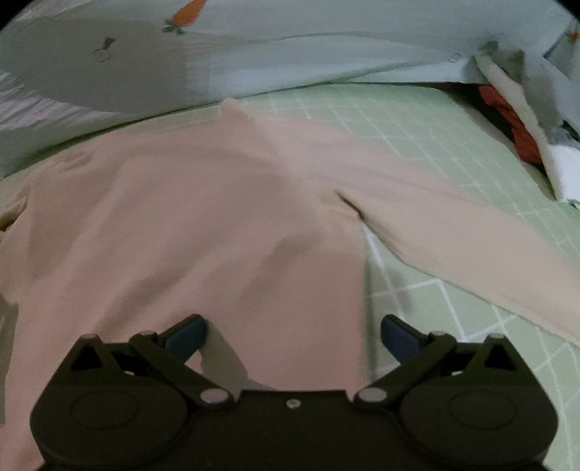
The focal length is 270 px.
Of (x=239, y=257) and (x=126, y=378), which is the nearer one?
(x=126, y=378)

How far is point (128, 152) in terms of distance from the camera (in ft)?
0.91

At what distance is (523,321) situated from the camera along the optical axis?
143 mm

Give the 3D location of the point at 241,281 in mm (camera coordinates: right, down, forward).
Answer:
(-34, 20, 166)

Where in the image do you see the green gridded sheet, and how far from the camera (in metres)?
(428, 138), 0.291 metres

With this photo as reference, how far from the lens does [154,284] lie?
0.16 m

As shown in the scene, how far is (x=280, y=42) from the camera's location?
11.33 inches

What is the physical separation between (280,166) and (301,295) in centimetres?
13.3

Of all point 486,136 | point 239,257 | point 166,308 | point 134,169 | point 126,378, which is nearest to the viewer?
point 126,378

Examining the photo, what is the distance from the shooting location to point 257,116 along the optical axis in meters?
0.30

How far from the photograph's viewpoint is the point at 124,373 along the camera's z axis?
57mm

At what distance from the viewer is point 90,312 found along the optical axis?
14.6 centimetres

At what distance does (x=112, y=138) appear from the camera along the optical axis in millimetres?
309

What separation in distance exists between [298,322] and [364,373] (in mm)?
48

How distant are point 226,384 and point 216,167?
0.20 m

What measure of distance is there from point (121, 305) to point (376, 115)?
0.35 metres

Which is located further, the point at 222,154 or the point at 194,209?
the point at 222,154

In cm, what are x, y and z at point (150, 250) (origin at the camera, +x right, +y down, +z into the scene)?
(-10.7, 0.1, 18.1)
